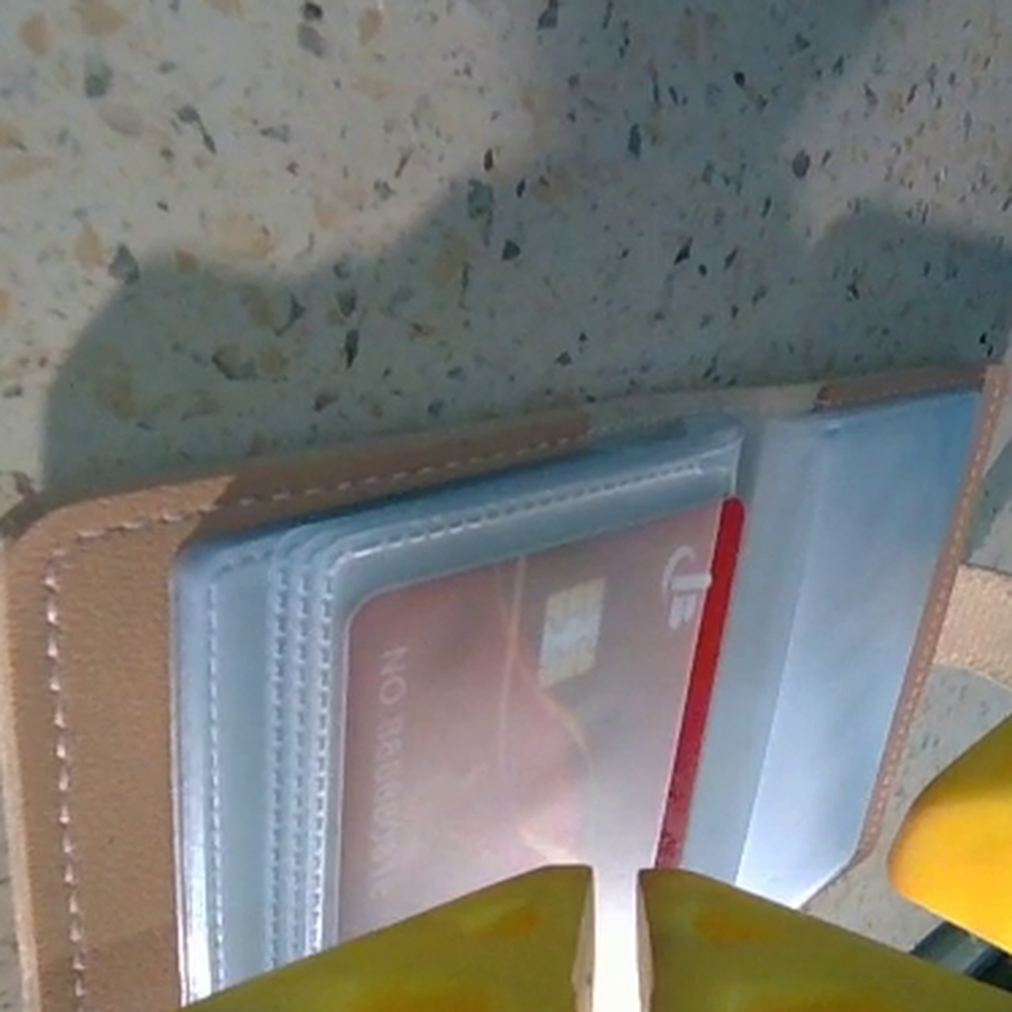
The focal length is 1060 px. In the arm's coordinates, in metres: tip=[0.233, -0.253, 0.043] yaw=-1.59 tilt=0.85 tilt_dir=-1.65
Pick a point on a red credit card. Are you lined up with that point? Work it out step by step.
Red credit card: at (520, 688)
Where the gripper would land if it went straight down: (460, 810)
Offset right in the image ≈ 0.009 m
Offset up in the image ≈ 0.010 m
Image right, in the arm's axes = (cos(yaw), sin(yaw)) = (cos(-1.59), sin(-1.59)) = (-0.019, -1.000)
Image up, in the arm's axes = (-sin(yaw), cos(yaw)) = (1.000, -0.019)
Move = offset right * image right + offset up * image up = 0.009 * (-0.019, -1.000) + 0.010 * (1.000, -0.019) = (0.010, -0.009) m
New position = tip + move = (0.233, -0.253) + (0.010, -0.009) = (0.243, -0.262) m
Distance to move = sqrt(0.010^2 + (-0.009)^2) = 0.013 m
Lined up (within 0.02 m)? 0.013 < 0.02, so yes
